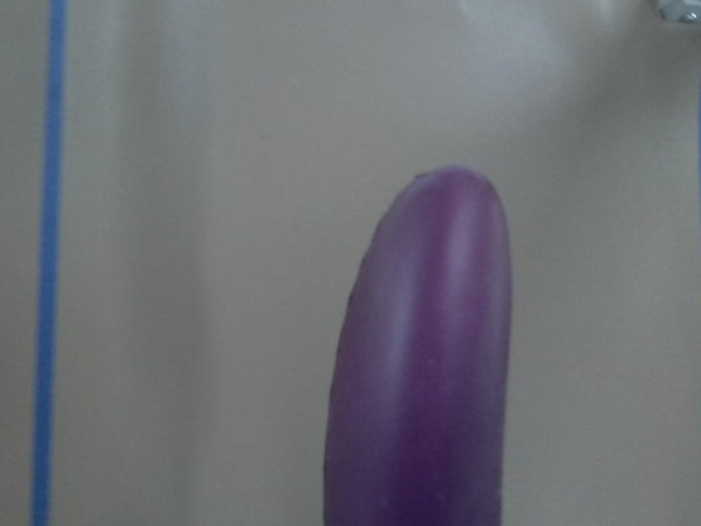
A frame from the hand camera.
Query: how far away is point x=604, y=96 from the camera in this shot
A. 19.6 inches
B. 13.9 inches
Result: B
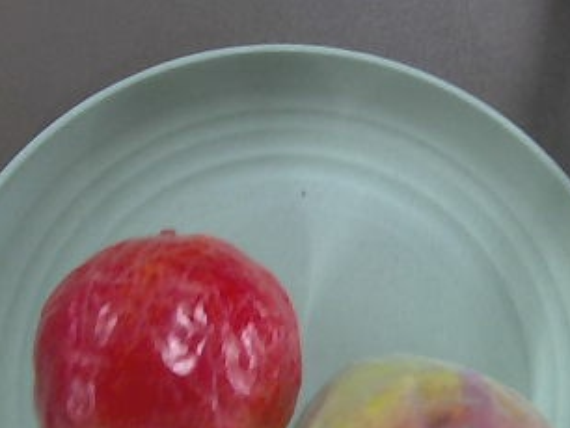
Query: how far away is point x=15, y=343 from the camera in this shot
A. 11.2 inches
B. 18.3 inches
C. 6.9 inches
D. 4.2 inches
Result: A
